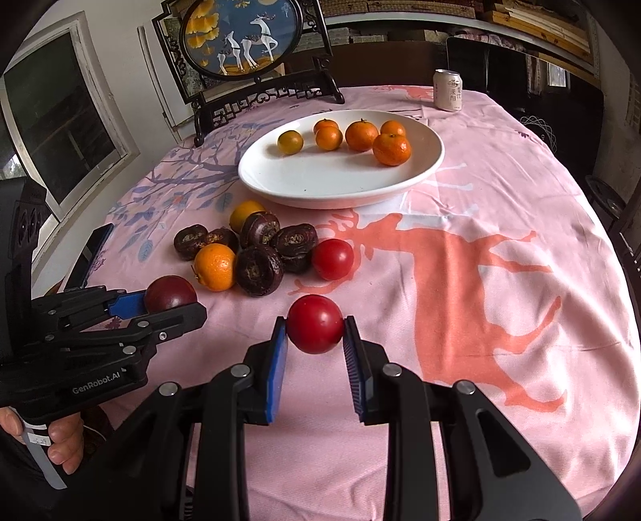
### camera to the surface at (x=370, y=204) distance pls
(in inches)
9.4

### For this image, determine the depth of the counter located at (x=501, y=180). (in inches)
8.7

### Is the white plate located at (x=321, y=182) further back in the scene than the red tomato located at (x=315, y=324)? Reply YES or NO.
YES.

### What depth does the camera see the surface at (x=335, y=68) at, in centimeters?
96.6

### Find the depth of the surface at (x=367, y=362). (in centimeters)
8.0

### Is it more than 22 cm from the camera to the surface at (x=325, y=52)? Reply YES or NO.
YES.

